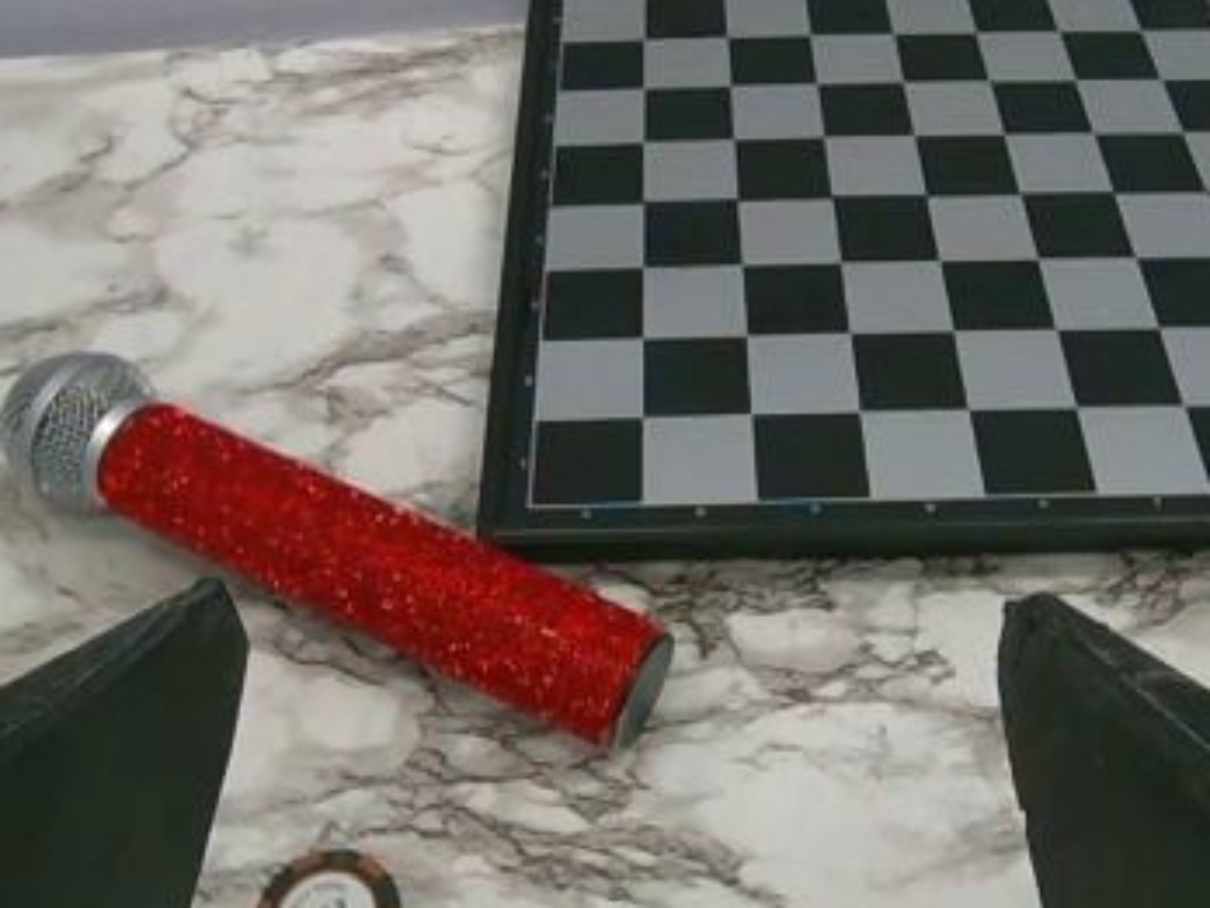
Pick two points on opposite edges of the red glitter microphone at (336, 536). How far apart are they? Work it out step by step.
Real span ≈ 3.8 cm
Edge pixels: (305, 607), (357, 490)
Span in the image = √((357 − 305)² + (607 − 490)²) = 128 px
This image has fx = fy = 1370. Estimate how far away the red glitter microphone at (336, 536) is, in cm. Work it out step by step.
Depth = focal length × real span ÷ span in the image = 1370 × 3.8 ÷ 128 = 40.7 cm
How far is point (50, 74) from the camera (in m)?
0.61
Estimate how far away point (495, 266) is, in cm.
52.7
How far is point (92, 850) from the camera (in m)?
0.11
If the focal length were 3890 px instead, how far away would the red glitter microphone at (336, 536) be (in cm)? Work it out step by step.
Depth = focal length × real span ÷ span in the image = 3890 × 3.8 ÷ 128 = 115.5 cm
